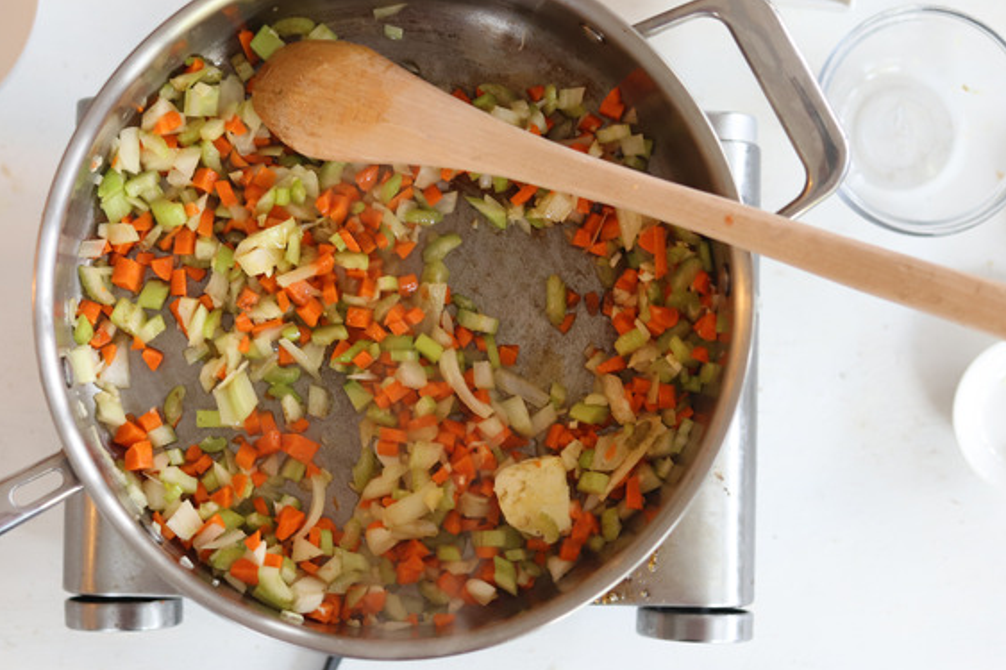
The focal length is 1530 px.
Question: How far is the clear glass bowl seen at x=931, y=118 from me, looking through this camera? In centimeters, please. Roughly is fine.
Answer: About 71 cm.

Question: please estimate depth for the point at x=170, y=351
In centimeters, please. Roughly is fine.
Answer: About 66 cm.

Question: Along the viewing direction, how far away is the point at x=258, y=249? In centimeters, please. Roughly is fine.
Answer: About 64 cm.

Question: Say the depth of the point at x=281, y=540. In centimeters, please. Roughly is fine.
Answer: About 65 cm.

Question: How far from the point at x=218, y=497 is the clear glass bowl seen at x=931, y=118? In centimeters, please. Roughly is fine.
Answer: About 37 cm.

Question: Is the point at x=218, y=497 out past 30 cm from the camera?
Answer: Yes.

